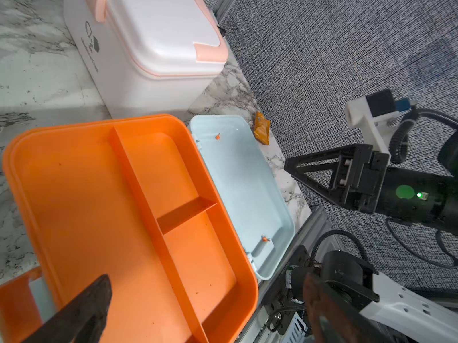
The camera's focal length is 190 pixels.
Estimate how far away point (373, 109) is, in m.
0.234
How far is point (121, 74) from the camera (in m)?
0.236
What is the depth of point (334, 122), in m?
0.551
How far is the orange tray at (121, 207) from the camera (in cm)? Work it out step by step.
Real size ≈ 15.6 cm
Opposite edges: (42, 269), (221, 201)
Size in pixels = √((221 − 42)² + (269 − 201)²) = 191 px
Distance from the camera = focal length × real size / size in pixels = 190 × 15.6 / 191 = 15.5 cm
